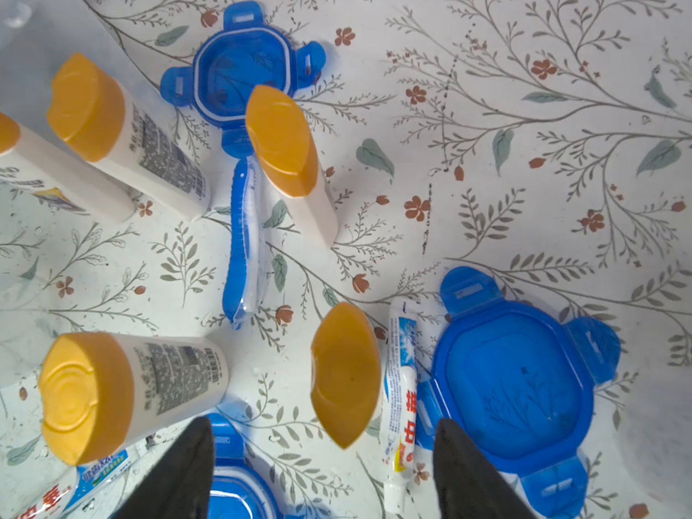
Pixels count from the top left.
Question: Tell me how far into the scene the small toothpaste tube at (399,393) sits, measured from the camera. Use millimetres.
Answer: 217 mm

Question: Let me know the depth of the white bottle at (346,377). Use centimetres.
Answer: 12.1 cm

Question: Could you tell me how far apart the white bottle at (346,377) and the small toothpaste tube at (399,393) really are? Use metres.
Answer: 0.107 m

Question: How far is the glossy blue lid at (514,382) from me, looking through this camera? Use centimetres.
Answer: 22.7 cm

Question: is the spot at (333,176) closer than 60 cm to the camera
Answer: Yes

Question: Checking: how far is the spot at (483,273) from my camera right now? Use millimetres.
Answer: 243 mm

